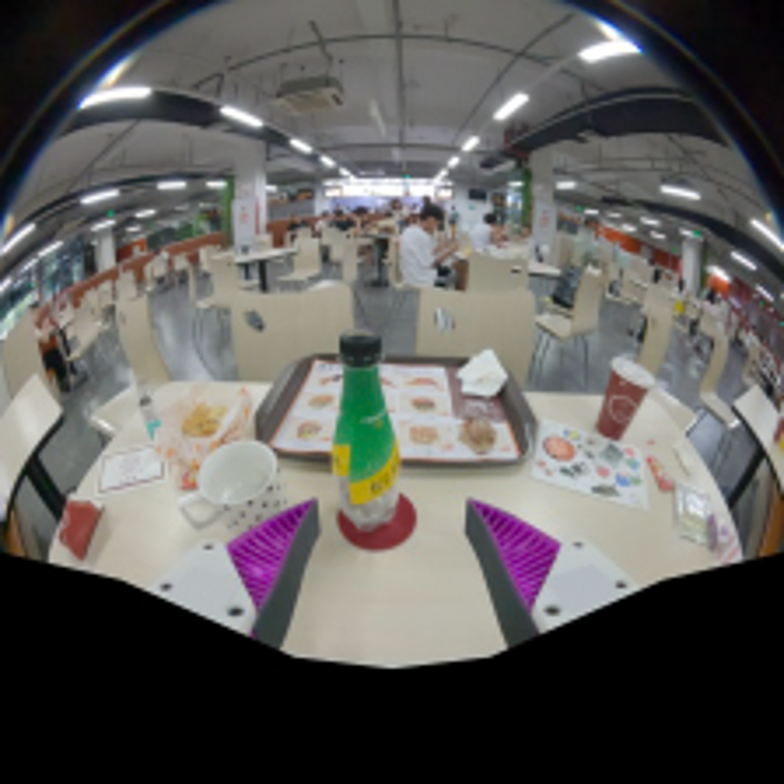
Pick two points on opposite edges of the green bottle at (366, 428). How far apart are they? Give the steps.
Actual size ≈ 4.4 cm
Endpoints: (337, 428), (393, 428)
Size in the image = 393 - 337 = 56 px
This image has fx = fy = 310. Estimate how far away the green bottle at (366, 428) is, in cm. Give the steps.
Depth = focal length × actual size / size in the image = 310 × 4.4 / 56 = 24.4 cm
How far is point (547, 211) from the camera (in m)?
4.658
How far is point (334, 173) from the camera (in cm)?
574.2
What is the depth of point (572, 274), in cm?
209.3
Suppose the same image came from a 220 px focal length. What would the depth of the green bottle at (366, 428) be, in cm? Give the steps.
Depth = focal length × actual size / size in the image = 220 × 4.4 / 56 = 17.3 cm
